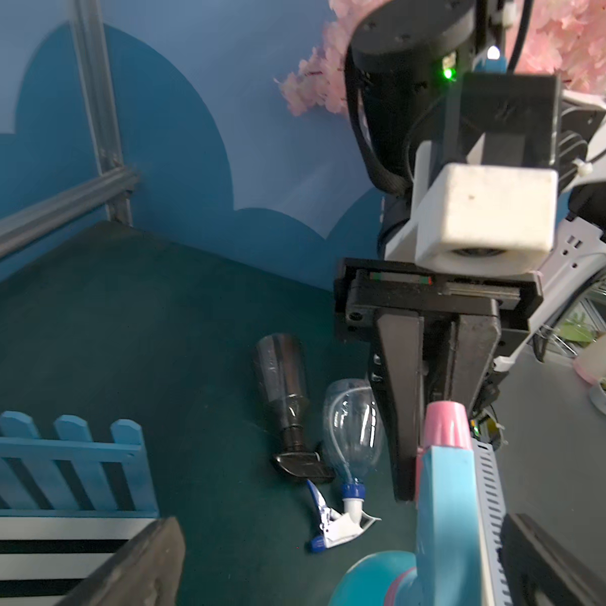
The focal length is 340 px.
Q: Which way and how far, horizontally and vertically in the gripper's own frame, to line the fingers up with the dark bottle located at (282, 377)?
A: 3.2 inches left, 7.4 inches down
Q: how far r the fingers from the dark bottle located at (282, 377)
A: 14.5 inches
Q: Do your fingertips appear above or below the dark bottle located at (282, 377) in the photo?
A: below
